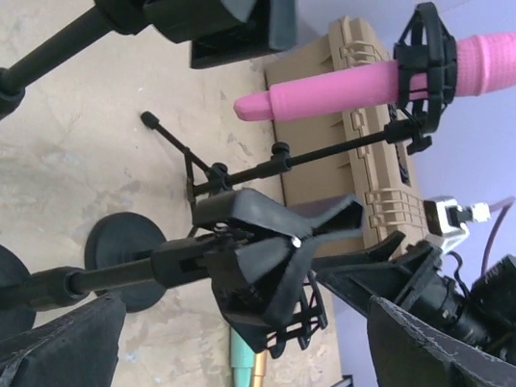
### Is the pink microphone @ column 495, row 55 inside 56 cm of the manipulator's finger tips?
yes

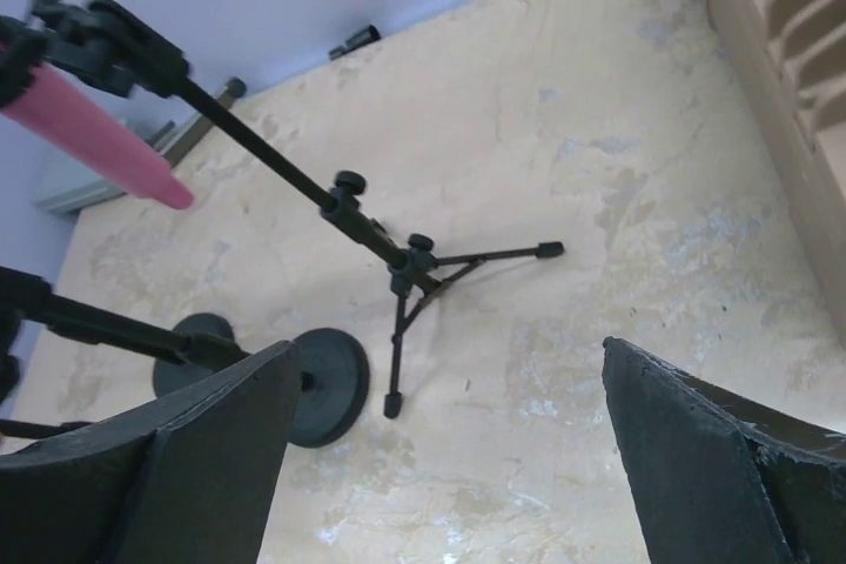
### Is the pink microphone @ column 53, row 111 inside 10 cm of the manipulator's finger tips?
no

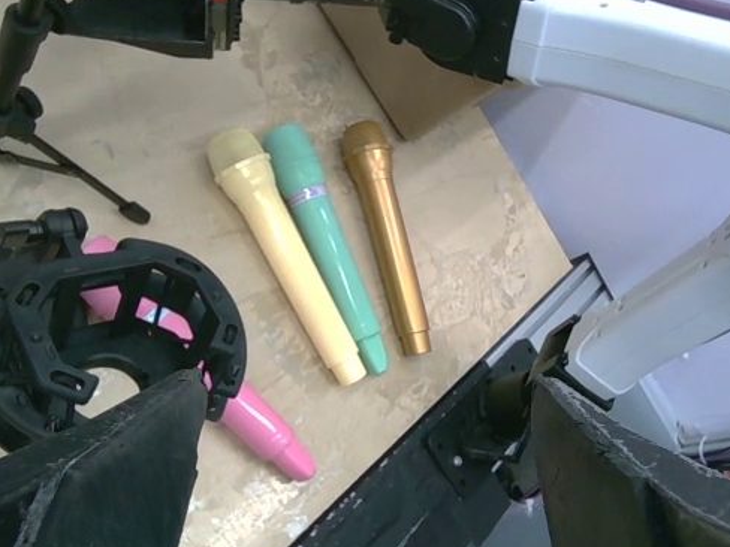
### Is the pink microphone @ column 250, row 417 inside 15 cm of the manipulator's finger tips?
no

